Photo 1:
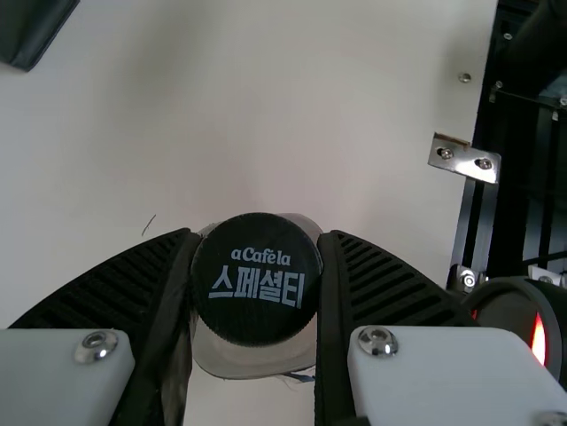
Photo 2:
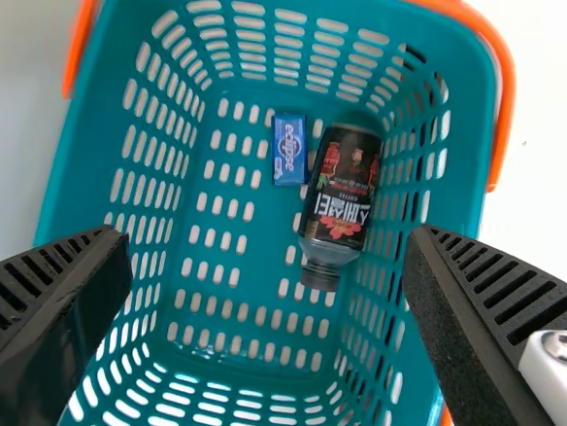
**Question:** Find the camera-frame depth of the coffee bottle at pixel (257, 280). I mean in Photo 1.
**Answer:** 4.0 in

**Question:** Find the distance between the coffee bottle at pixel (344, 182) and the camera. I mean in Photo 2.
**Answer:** 14.1 in

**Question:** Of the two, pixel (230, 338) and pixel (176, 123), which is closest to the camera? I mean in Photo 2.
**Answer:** Pixel (176, 123)

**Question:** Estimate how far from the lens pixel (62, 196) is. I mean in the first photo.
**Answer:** 13.2 in

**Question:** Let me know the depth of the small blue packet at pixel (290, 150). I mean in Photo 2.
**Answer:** 15.7 in

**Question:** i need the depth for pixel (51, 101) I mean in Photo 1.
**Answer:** 14.5 in

